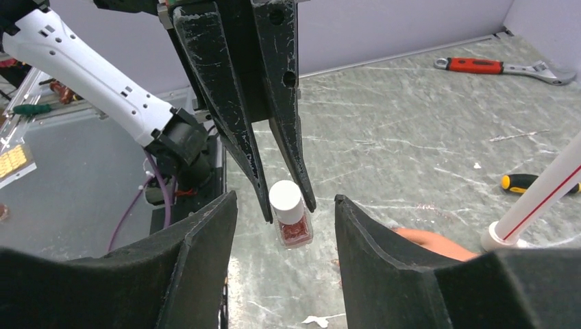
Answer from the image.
In 'from the camera, the screwdriver seen at 517,181 is on the ___ of the bottle seen at 287,202', which option is correct, left or right?
right

A robot reported the screwdriver seen at 517,181 as the less distant object compared with the bottle seen at 287,202. Was that report accurate?
no

Does moving the screwdriver seen at 517,181 a short way to the right in the image take it farther from the bottle seen at 287,202?
yes

For a time-of-flight sensor at the lens, would the bottle seen at 287,202 or the screwdriver seen at 517,181 return its echo later? Answer the screwdriver seen at 517,181 or the bottle seen at 287,202.
the screwdriver

